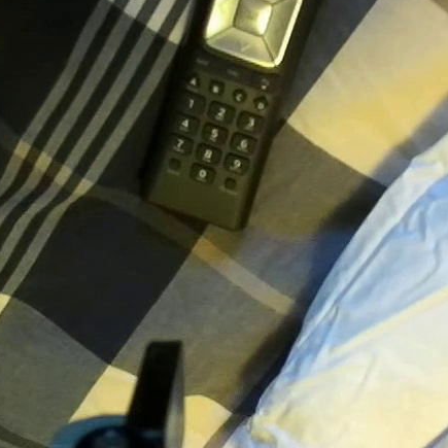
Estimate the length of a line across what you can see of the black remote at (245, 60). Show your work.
Actual size ≈ 4.5 cm
Edge pixels: (185, 40), (291, 76)
Size in pixels = √((291 - 185)² + (76 - 40)²) = 112 px
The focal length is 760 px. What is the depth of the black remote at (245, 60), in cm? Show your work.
Distance from the camera = focal length · actual size / size in pixels = 760 · 4.5 / 112 = 30.5 cm
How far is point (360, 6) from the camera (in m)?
0.302
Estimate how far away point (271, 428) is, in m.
0.358
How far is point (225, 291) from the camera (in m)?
0.369
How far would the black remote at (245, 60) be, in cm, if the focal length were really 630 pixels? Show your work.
Distance from the camera = focal length · actual size / size in pixels = 630 · 4.5 / 112 = 25.3 cm
